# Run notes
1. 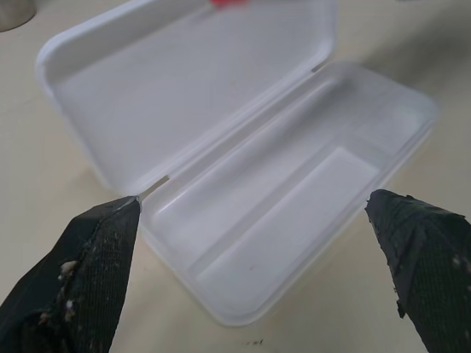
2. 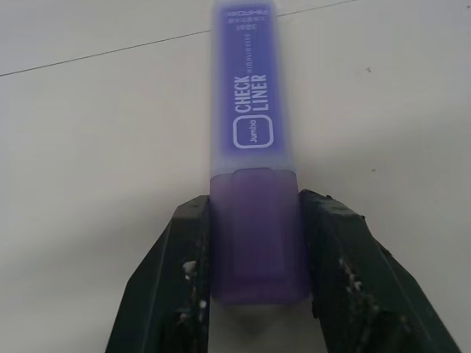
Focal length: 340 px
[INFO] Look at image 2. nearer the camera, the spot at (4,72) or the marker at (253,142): The marker at (253,142)
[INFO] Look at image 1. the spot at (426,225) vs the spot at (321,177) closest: The spot at (426,225)
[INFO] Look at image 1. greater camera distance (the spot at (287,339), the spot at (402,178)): The spot at (402,178)
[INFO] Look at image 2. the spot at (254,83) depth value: 4.2 inches
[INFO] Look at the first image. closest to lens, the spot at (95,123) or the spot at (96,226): The spot at (96,226)
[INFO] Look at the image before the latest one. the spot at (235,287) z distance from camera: 6.6 inches
